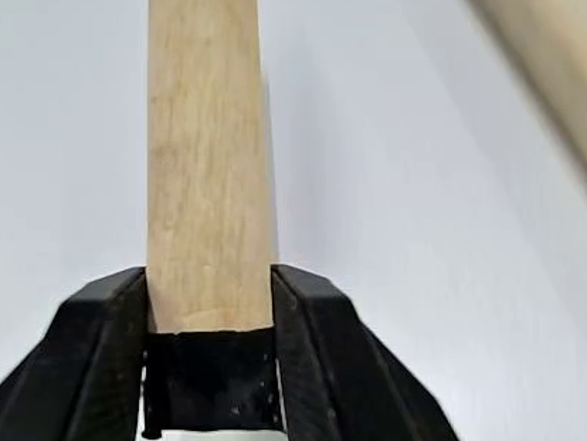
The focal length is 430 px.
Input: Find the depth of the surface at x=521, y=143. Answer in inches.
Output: 5.8
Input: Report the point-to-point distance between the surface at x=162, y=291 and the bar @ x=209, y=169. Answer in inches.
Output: 1.2
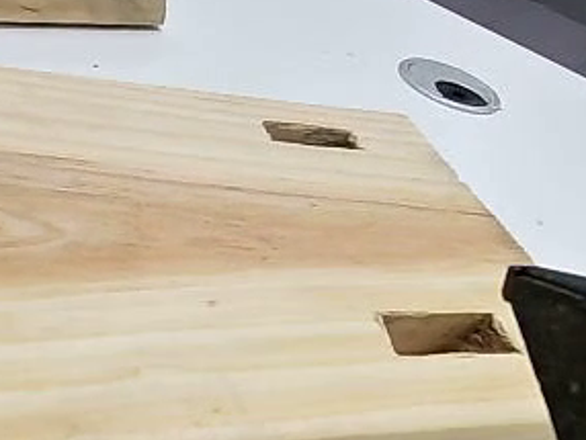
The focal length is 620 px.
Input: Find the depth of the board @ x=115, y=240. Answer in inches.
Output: 5.4
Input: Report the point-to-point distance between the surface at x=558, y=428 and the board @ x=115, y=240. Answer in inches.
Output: 3.7
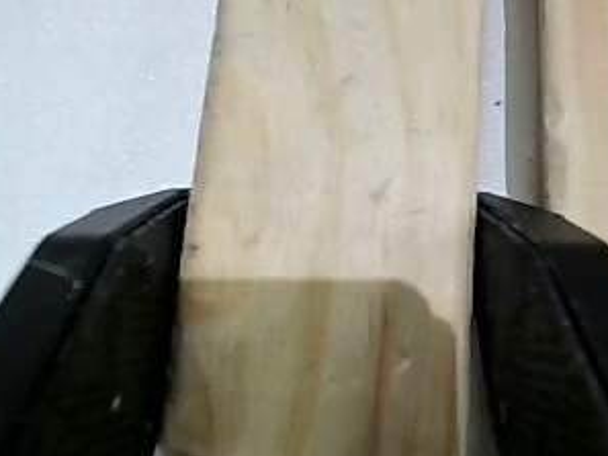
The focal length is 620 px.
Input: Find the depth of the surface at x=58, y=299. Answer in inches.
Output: 2.6
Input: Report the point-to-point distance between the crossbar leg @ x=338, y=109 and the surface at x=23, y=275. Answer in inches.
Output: 1.8
